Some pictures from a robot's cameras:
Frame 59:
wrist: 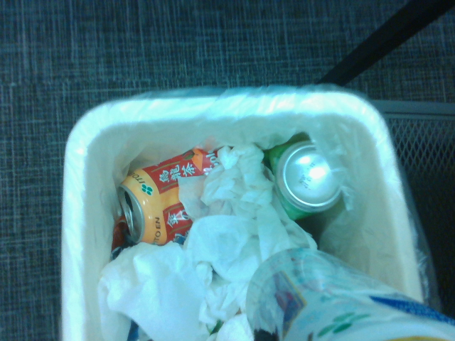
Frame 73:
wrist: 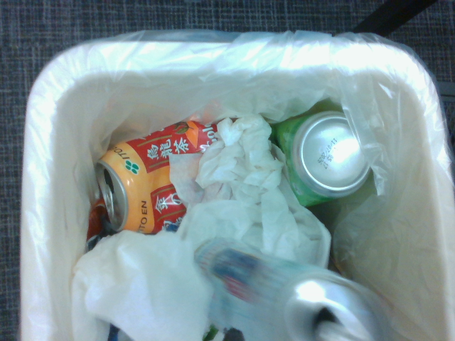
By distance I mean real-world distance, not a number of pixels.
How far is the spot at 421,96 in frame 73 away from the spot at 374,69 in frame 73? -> Approx. 1.3 inches
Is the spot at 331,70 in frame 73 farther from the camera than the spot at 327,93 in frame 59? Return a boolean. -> False
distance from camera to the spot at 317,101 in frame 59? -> Approx. 14.1 inches
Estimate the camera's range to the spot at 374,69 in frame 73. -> Approx. 11.0 inches
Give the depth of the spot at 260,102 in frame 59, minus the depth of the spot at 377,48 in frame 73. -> 3.1 inches
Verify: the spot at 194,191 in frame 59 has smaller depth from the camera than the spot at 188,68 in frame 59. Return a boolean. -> True
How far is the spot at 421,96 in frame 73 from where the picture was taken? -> Approx. 10.8 inches
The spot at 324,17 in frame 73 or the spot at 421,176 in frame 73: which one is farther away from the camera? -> The spot at 324,17 in frame 73
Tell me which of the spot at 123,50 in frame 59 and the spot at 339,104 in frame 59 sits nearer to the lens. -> The spot at 339,104 in frame 59
